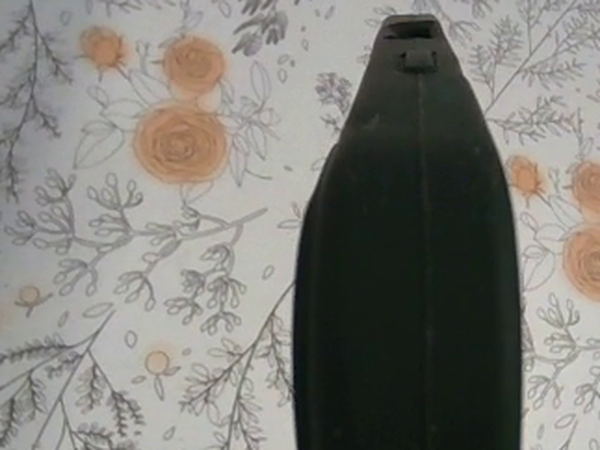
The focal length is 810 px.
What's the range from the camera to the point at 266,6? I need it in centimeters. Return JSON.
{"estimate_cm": 39}
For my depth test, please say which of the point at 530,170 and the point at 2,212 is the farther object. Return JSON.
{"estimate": "point at 530,170"}
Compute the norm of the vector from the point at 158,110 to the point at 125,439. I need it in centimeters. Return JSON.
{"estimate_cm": 14}
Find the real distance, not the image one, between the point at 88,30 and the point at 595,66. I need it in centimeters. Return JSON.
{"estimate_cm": 26}
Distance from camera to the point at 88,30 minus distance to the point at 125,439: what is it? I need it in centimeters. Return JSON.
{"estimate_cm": 6}
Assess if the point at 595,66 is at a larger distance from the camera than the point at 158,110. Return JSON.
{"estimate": true}
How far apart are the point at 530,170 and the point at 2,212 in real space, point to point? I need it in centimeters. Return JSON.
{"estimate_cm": 24}
